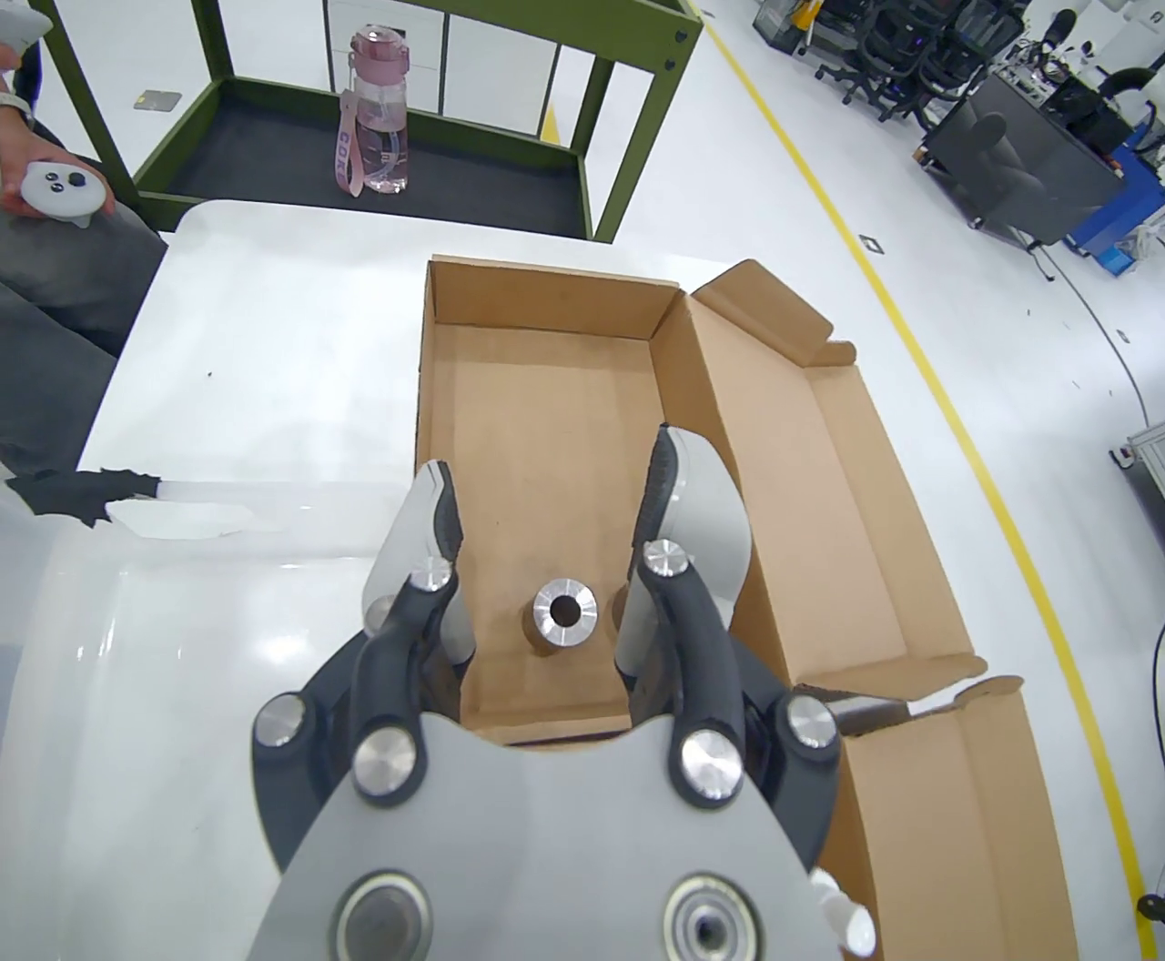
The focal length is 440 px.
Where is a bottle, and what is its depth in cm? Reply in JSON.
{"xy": [378, 58], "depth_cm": 55.8}
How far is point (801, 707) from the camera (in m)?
0.070
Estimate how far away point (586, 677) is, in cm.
28.4
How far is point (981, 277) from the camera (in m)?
2.167
